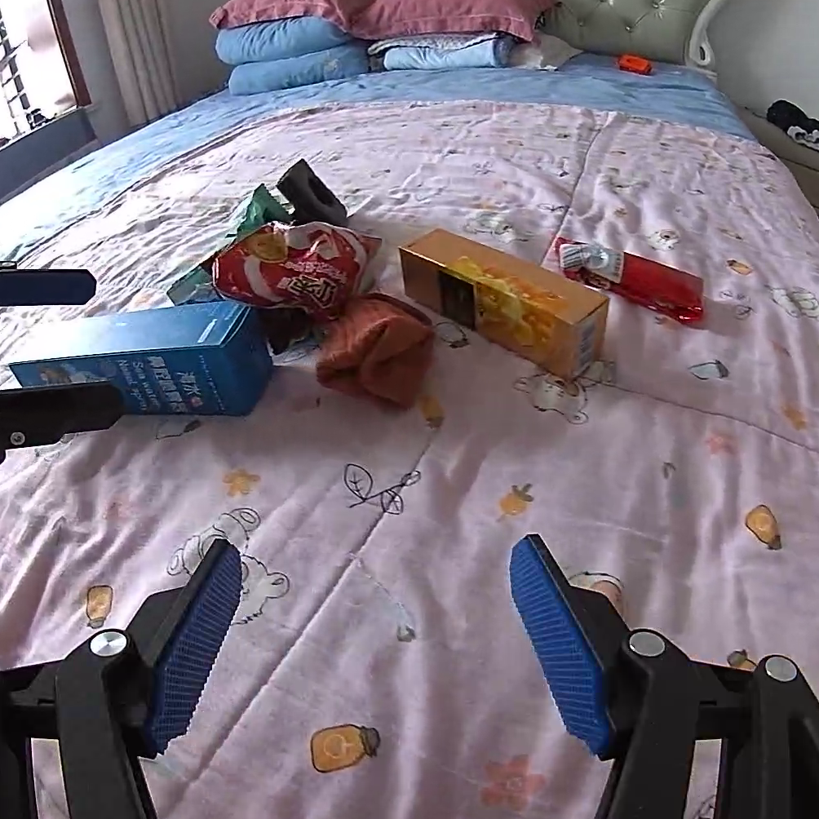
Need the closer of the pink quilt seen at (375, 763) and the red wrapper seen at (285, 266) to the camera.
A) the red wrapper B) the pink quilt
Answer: B) the pink quilt
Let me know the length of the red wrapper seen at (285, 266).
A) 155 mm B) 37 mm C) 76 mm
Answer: C) 76 mm
